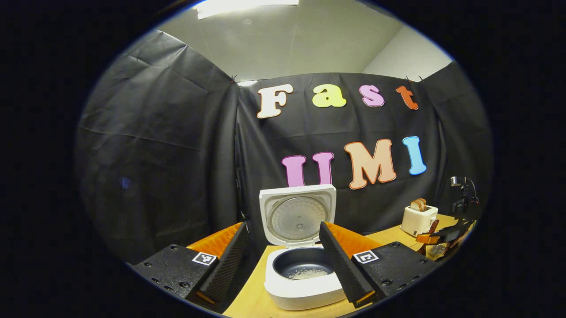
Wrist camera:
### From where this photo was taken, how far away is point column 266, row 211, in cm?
About 39.1 cm.

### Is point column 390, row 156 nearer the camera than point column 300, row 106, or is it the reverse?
Point column 390, row 156.

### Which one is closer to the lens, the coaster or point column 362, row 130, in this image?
Coaster not visible.

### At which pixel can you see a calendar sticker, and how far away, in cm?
Can't see any calendar sticker.

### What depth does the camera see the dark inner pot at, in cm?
About 36.8 cm.

